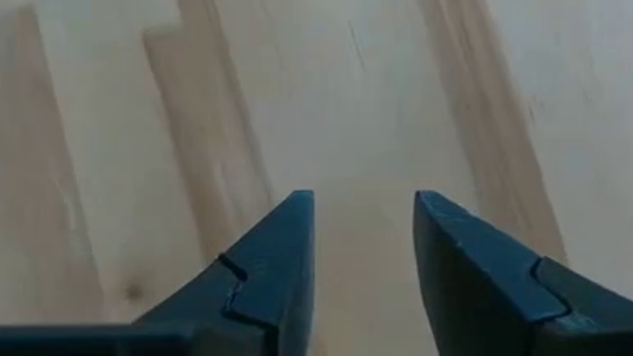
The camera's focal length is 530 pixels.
Operator: For this image, determine the depth of point (x=402, y=48). Give it in cm.
Robot: 15.2 cm.
Operator: does point (x=489, y=9) sit closer to the lens than point (x=551, y=307) does
(yes/no)
Robot: No.
Operator: is point (x=402, y=164) closer than 7.3 cm to the camera
(yes/no)
Robot: No.
Operator: Depth to point (x=345, y=169), please. Give it in cm.
Robot: 15.3 cm.
